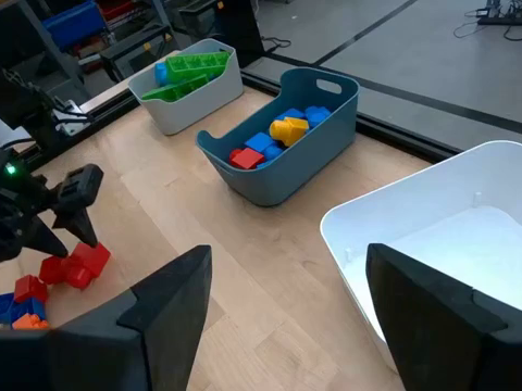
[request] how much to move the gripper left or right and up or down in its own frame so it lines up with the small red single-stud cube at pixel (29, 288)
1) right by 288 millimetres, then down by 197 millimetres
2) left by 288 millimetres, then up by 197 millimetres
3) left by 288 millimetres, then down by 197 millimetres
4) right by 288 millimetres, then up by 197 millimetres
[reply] 3) left by 288 millimetres, then down by 197 millimetres
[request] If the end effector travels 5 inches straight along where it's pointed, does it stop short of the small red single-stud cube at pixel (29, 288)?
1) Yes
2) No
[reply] 1) Yes
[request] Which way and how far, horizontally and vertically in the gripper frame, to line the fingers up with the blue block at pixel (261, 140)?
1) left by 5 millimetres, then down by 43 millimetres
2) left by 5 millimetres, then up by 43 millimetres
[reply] 1) left by 5 millimetres, then down by 43 millimetres
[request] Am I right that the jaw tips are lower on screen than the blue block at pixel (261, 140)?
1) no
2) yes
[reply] 2) yes
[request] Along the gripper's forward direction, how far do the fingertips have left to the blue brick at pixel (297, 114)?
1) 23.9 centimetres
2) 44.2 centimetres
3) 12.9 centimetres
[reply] 2) 44.2 centimetres
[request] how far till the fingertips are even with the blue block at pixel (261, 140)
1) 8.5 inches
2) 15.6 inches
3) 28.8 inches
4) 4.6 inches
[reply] 2) 15.6 inches
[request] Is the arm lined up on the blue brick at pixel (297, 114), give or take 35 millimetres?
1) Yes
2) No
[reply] 2) No
